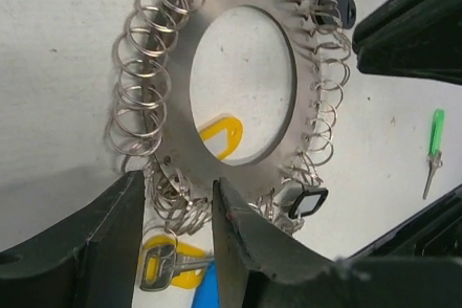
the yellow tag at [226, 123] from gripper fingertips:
3.0 inches.
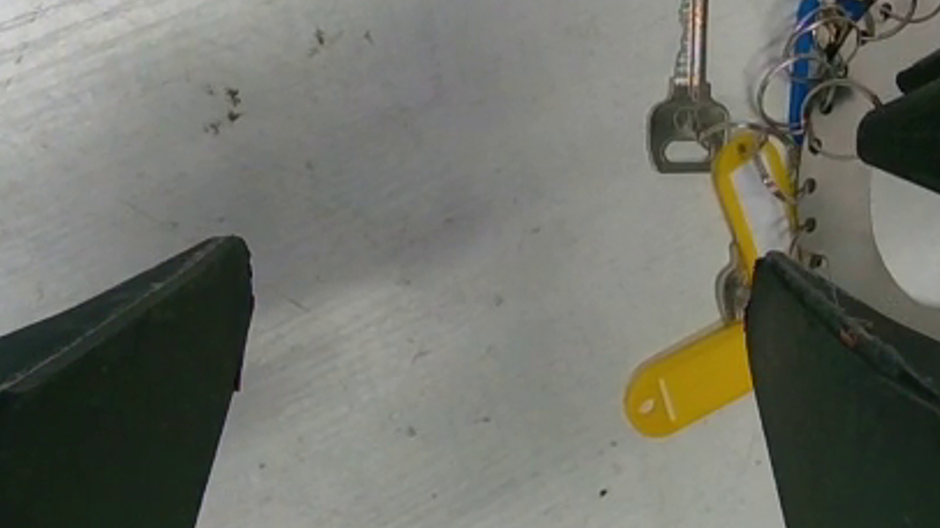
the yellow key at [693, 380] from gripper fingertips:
5.0 inches.
